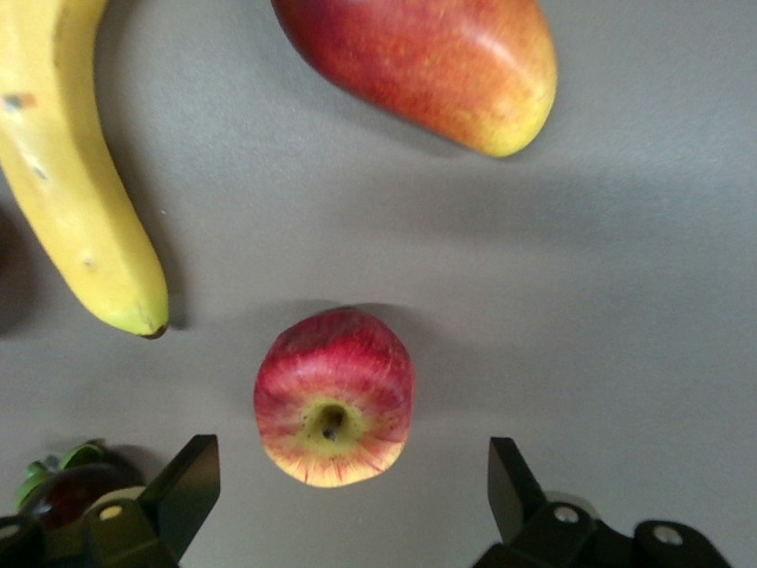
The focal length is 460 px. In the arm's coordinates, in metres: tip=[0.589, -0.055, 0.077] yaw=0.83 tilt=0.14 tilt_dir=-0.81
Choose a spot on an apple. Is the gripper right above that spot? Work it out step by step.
Apple: pixel (335, 385)
Going straight down, the gripper lands at: (356, 437)
Offset right in the picture ~ -0.007 m
Offset up in the picture ~ 0.023 m
Picture right, in the arm's axes = (cos(yaw), sin(yaw)) = (cos(0.83), sin(0.83)) = (0.675, 0.738)
Picture up, in the arm's axes = (-sin(yaw), cos(yaw)) = (-0.738, 0.675)
Move = offset right * picture right + offset up * picture up = -0.007 * (0.675, 0.738) + 0.023 * (-0.738, 0.675) = (-0.022, 0.010) m
Goal = tip + move = (0.589, -0.055) + (-0.022, 0.010) = (0.567, -0.045) m
Distance to move = sqrt((-0.022)**2 + 0.010**2) = 0.024 m
Lined up (within 0.02 m)? 0.024 >= 0.02, so no
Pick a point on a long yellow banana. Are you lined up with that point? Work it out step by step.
Long yellow banana: pixel (56, 162)
Going straight down, the gripper lands at: (356, 437)
Offset right in the picture ~ -0.117 m
Offset up in the picture ~ 0.109 m
Picture right, in the arm's axes = (cos(yaw), sin(yaw)) = (cos(0.83), sin(0.83)) = (0.675, 0.738)
Picture up, in the arm's axes = (-sin(yaw), cos(yaw)) = (-0.738, 0.675)
Move = offset right * picture right + offset up * picture up = -0.117 * (0.675, 0.738) + 0.109 * (-0.738, 0.675) = (-0.159, -0.013) m
Goal = tip + move = (0.589, -0.055) + (-0.159, -0.013) = (0.430, -0.068) m
Distance to move = sqrt((-0.159)**2 + (-0.013)**2) = 0.160 m
Lined up (within 0.02 m)? 0.160 >= 0.02, so no
